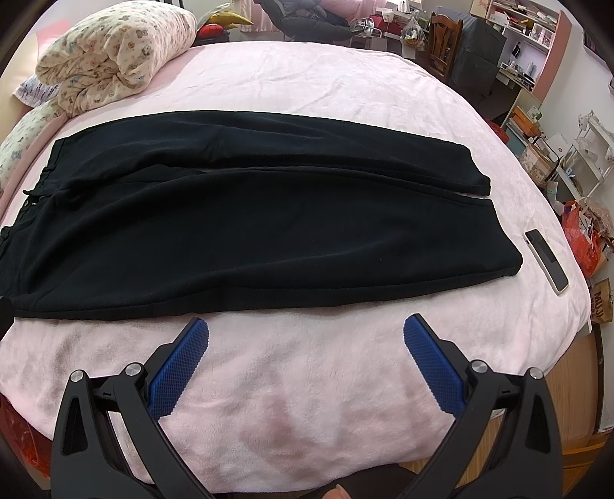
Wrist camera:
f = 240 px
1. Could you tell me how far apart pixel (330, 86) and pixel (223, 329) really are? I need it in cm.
56.9cm
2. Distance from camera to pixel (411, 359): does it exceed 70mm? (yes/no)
yes
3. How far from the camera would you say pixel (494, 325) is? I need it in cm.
19.7cm
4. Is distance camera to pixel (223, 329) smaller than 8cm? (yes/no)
no
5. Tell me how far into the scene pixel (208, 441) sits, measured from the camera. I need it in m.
0.126m
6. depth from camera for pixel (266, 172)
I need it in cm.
24.7cm
